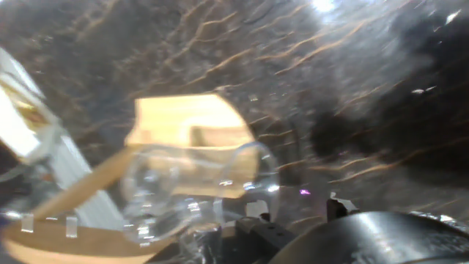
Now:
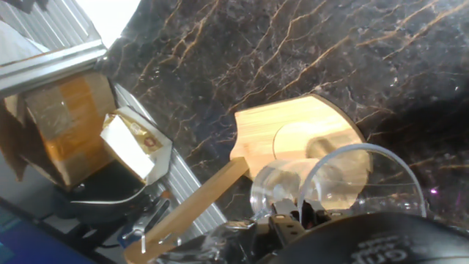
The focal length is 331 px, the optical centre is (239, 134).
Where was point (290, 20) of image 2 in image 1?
[201, 22]
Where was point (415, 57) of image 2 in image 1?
[300, 77]
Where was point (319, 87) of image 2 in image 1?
[222, 88]
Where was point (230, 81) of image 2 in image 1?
[134, 67]
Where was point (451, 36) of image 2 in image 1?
[326, 65]
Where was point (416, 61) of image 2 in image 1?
[300, 80]
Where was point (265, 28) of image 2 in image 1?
[176, 24]
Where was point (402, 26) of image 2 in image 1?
[293, 49]
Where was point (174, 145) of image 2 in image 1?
[63, 124]
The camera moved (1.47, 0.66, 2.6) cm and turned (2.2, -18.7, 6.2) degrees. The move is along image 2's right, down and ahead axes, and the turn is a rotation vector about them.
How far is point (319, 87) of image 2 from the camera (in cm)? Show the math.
In image 1: (222, 88)
Lens distortion: small
With the camera's turn undone = (222, 88) rotated by (-2.2, 18.7, -6.2) degrees = (328, 96)
Parallax in x = 328 - 319 = 9 px, too small to triangulate
Depth ~ 36.7 cm
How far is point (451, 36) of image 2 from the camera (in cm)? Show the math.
In image 1: (326, 65)
Lens distortion: small
With the camera's turn undone = (326, 65) rotated by (-2.2, 18.7, -6.2) degrees = (447, 52)
Parallax in y = 52 - 36 = 16 px
Pixels from centre = 52 - 134 = -82 px
Depth = (focal length * move down - pixels from centre * move ahead) / parallax = (331 * 0.66 - (-82) * 2.6) / 16 = (218.46 - (-213.2)) / 16 = 431.66 / 16 = 27.0 cm
